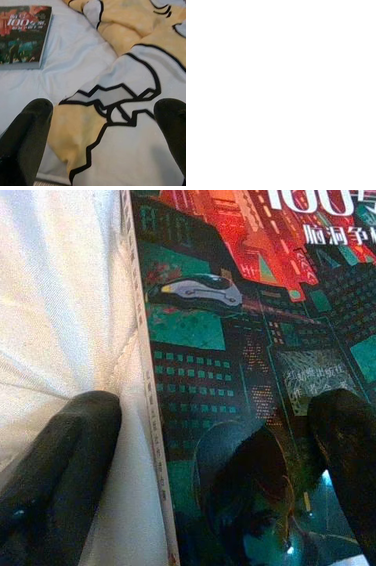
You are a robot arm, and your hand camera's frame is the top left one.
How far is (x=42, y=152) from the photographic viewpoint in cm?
8.4

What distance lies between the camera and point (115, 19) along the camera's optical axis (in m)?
0.30

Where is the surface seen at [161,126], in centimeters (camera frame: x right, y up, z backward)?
(4.2, -2.1, -9.7)

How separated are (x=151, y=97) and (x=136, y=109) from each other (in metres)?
0.02

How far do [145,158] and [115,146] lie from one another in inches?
1.23

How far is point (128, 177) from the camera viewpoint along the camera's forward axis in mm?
146

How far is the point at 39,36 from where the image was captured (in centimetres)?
30.6

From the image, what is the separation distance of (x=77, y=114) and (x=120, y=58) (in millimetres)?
106

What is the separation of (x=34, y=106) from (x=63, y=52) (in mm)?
230

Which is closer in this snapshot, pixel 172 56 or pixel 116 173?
pixel 116 173

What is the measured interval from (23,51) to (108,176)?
24.5 cm

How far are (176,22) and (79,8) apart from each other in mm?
234

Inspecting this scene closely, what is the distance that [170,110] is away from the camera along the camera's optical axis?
0.279 feet

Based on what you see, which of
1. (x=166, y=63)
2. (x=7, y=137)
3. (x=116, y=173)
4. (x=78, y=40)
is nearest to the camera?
(x=7, y=137)

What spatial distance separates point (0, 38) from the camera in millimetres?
300

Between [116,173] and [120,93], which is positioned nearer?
[116,173]

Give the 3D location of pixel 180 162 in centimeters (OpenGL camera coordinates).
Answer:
(4.5, -3.6, -8.0)

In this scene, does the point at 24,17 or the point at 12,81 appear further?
the point at 24,17

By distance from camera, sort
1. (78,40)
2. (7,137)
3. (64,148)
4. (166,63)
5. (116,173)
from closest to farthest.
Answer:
(7,137), (116,173), (64,148), (166,63), (78,40)

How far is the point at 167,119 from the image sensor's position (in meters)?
0.09

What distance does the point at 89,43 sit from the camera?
0.32m

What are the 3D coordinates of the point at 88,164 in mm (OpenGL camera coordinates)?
(-4, -74, -164)

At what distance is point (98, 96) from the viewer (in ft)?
0.67
